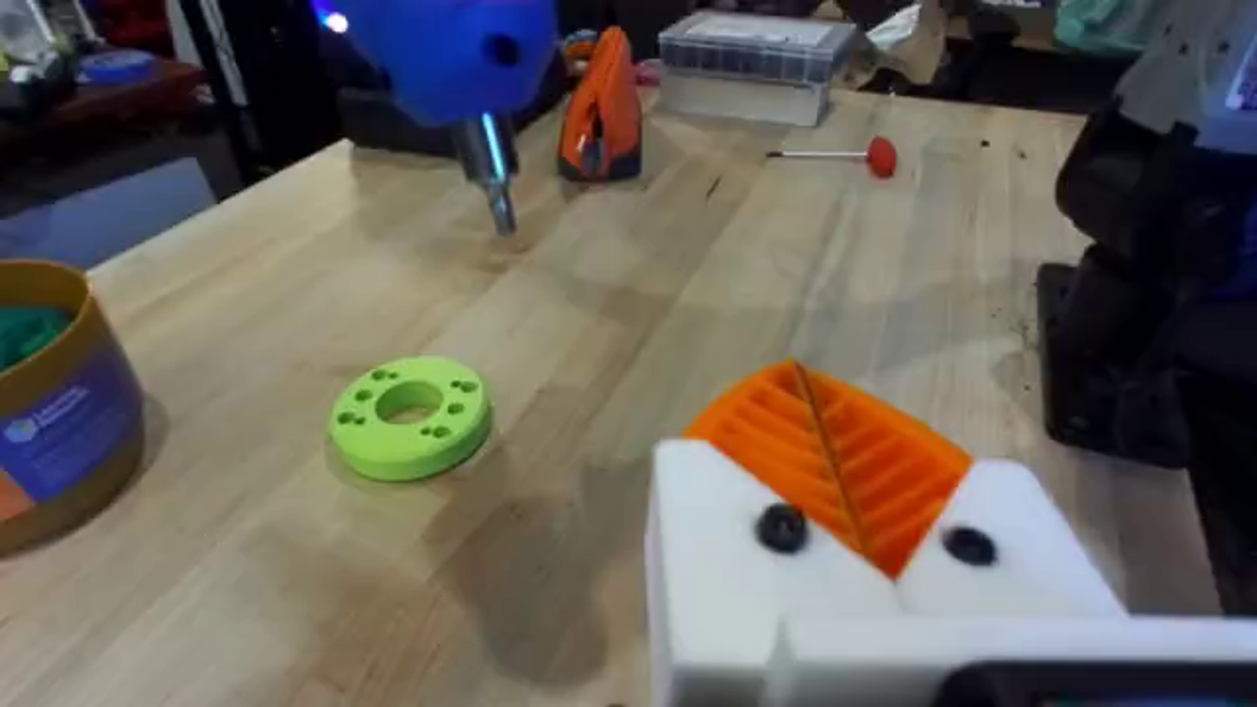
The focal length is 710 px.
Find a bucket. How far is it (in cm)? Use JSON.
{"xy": [57, 425], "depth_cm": 33.3}
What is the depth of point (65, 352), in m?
0.330
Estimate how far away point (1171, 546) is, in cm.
34.5
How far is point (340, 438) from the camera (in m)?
0.385
